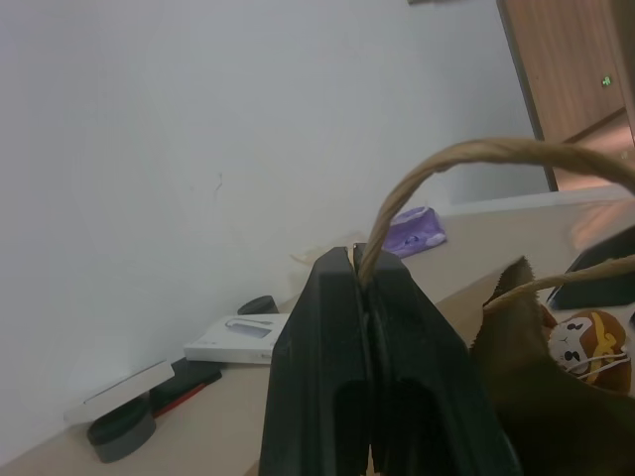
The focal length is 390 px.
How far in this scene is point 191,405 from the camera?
19.26 inches

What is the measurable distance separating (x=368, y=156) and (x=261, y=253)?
0.319 m

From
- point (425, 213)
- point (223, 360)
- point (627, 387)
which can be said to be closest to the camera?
point (627, 387)

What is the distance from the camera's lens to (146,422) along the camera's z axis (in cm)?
45.3

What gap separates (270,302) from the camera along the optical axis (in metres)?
0.649

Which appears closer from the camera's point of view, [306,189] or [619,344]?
[619,344]

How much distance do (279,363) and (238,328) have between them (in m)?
0.532

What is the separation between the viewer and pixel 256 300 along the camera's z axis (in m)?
0.671

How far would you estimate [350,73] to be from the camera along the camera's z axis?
0.824 meters

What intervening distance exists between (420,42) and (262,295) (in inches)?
27.19

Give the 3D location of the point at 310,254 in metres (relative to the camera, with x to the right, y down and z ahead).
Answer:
(-0.013, 0.031, 0.712)

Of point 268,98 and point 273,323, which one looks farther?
point 268,98

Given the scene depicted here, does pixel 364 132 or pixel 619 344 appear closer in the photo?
pixel 619 344

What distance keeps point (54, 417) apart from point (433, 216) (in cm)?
68.0

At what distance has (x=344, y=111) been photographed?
816 mm

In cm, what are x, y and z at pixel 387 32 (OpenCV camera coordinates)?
(15.8, -46.1, 86.6)

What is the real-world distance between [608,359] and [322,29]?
2.549 feet

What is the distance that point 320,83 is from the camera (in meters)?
0.796

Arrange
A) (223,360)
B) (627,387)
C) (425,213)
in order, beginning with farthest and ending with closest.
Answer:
(425,213) → (223,360) → (627,387)

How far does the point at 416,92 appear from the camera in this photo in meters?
0.900

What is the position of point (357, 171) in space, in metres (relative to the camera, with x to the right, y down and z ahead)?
(0.086, -0.140, 0.823)

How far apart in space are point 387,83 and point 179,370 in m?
0.711

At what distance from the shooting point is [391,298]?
6.9 centimetres
